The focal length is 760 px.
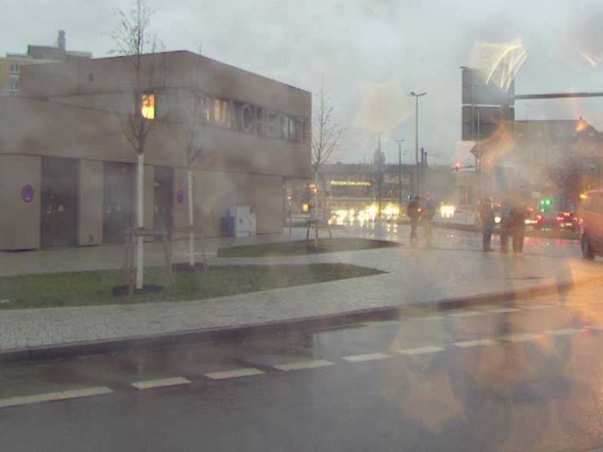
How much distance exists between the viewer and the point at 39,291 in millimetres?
13289

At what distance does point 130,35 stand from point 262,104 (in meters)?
24.7

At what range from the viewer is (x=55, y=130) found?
24.4 meters

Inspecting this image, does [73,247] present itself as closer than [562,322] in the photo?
No

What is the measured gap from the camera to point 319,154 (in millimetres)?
26308

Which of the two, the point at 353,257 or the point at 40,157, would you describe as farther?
the point at 40,157

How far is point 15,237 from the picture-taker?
2305 centimetres

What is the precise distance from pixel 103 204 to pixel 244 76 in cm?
1120

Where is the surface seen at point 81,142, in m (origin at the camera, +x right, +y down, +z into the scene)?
(-7.45, -2.72, 25.57)

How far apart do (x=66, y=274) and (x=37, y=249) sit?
6203 millimetres

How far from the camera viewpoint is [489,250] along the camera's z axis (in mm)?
22295

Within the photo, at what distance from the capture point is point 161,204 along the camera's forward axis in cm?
3062

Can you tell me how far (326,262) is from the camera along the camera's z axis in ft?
61.4

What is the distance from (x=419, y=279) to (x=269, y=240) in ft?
50.2

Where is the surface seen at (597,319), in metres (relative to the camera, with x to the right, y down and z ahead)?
(3.57, 1.08, 9.25)

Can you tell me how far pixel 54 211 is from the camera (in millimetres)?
23791

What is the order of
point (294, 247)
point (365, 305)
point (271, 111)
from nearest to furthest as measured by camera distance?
1. point (365, 305)
2. point (294, 247)
3. point (271, 111)

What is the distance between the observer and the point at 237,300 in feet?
35.9

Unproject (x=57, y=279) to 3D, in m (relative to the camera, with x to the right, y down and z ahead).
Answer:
(-5.25, 1.10, 16.45)

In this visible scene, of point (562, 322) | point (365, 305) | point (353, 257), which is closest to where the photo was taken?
point (562, 322)

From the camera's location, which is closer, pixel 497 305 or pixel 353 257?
pixel 497 305

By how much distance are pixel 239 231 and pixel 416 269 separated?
18.8 metres

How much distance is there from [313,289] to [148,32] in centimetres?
538
